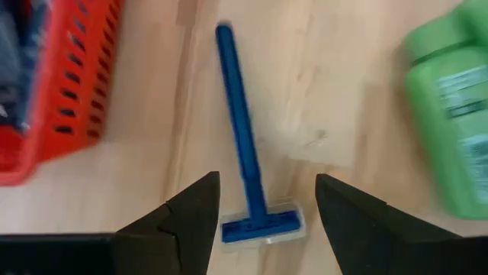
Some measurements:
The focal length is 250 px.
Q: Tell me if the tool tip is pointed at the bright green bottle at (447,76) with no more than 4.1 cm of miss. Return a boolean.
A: False
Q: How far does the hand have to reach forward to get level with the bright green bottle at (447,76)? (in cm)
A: 2.1 cm
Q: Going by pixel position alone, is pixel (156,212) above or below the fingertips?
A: Below
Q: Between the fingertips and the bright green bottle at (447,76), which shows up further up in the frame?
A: The bright green bottle at (447,76)
